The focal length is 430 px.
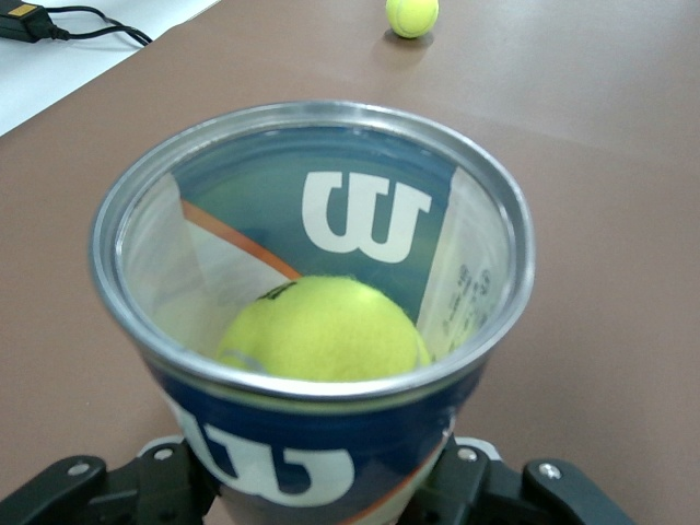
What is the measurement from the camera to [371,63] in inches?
20.03

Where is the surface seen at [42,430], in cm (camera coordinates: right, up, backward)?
(-18.2, -9.5, -24.6)

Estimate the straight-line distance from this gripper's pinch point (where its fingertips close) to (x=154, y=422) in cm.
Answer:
14.0

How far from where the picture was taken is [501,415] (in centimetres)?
25.7

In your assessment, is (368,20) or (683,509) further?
(368,20)

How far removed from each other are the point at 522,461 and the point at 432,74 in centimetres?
42.4

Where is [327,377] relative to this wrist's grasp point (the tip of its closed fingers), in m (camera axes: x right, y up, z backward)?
(0.003, 0.029, 0.036)

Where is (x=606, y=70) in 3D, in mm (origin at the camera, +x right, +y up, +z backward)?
(308, 239, -510)

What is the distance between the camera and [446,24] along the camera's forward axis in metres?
0.579

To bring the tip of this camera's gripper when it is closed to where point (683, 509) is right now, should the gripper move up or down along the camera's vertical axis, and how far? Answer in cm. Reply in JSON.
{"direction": "down", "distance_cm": 6.8}

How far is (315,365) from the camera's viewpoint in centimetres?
13.2

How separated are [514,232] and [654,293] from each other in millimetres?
284

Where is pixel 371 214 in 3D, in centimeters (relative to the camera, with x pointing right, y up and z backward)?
(0.6, 1.7, -13.7)

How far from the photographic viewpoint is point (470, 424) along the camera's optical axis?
9.94 inches

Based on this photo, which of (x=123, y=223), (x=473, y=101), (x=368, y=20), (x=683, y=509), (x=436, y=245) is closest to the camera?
(x=123, y=223)

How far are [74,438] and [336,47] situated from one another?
0.494m

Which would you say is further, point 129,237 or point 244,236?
point 244,236

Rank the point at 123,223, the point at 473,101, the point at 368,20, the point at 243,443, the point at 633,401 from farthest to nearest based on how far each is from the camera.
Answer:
the point at 368,20, the point at 473,101, the point at 633,401, the point at 123,223, the point at 243,443

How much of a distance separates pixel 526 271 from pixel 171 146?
0.095 m

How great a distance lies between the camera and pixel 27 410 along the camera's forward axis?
0.829ft

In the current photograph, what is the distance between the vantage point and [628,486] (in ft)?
0.766

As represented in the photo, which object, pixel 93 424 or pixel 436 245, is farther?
pixel 93 424

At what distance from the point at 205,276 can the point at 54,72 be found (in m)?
0.536

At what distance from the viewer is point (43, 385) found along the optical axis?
0.262 meters

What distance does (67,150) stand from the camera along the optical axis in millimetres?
402

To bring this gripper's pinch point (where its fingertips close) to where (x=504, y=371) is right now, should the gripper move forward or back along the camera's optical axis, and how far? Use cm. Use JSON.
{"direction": "forward", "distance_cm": 10.9}

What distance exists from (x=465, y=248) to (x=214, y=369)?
0.078 meters
